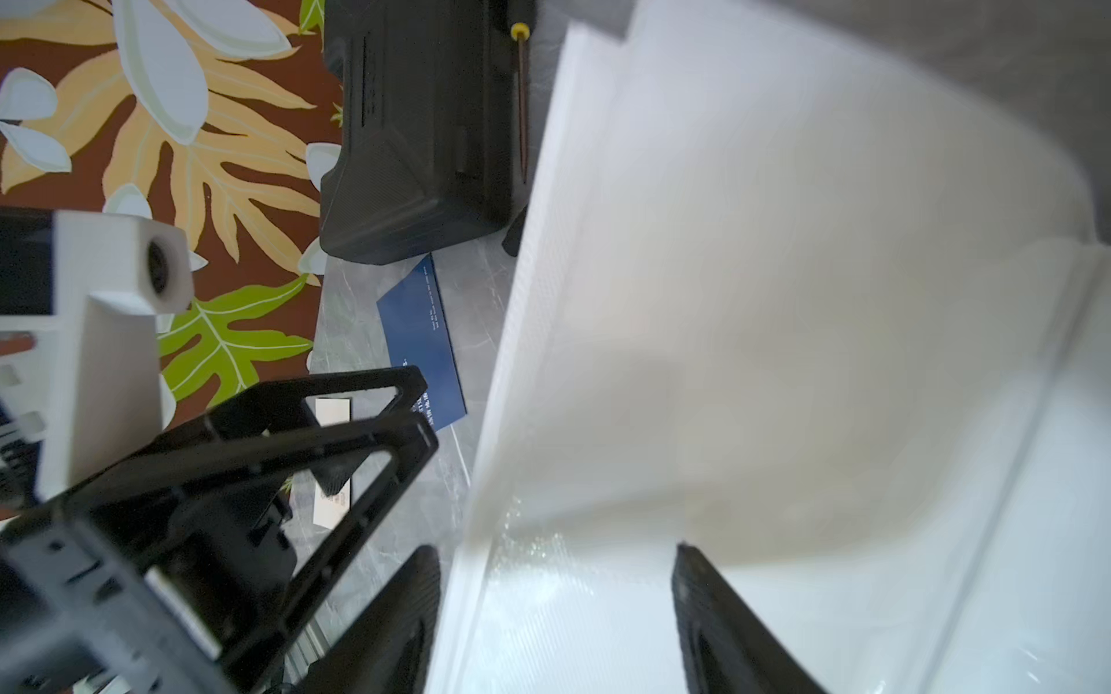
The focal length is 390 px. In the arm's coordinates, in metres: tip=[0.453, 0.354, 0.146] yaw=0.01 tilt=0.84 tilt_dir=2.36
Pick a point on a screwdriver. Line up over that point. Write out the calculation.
Screwdriver: at (518, 32)
Where the gripper would land: (668, 500)
Offset right in the image ≈ -0.119 m
Offset up in the image ≈ 0.274 m
Image right, in the arm's axes = (cos(yaw), sin(yaw)) = (cos(0.01), sin(0.01)) = (1.000, 0.010)
Image up, in the arm's axes = (-sin(yaw), cos(yaw)) = (-0.010, 1.000)
Move = offset right × image right + offset up × image up = -0.119 × (1.000, 0.010) + 0.274 × (-0.010, 1.000) = (-0.122, 0.273) m
New position = tip + move = (0.453, 0.354) + (-0.122, 0.273) = (0.331, 0.627) m
Distance to move = √((-0.122)² + 0.273²) = 0.299 m
Lined up before moving (within 0.02 m)? 0.299 ≥ 0.02, so no
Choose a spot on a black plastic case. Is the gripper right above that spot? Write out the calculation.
Black plastic case: at (414, 191)
Where the gripper would land: (668, 500)
Offset right in the image ≈ -0.165 m
Offset up in the image ≈ 0.159 m
Image right, in the arm's axes = (cos(yaw), sin(yaw)) = (cos(0.01), sin(0.01)) = (1.000, 0.010)
Image up, in the arm's axes = (-sin(yaw), cos(yaw)) = (-0.010, 1.000)
Move = offset right × image right + offset up × image up = -0.165 × (1.000, 0.010) + 0.159 × (-0.010, 1.000) = (-0.167, 0.157) m
New position = tip + move = (0.453, 0.354) + (-0.167, 0.157) = (0.286, 0.511) m
Distance to move = √((-0.167)² + 0.157²) = 0.229 m
Lined up (within 0.02 m)? 0.229 ≥ 0.02, so no
